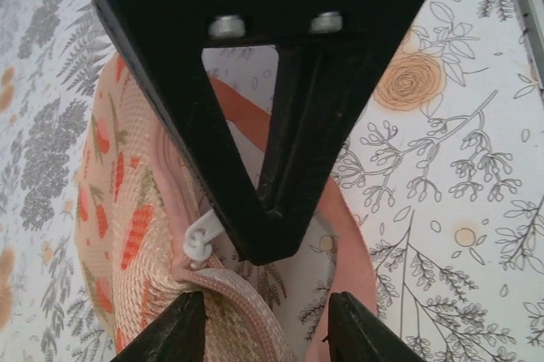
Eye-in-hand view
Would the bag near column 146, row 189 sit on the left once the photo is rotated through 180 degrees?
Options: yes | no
no
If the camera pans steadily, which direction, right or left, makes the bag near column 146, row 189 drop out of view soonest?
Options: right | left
right
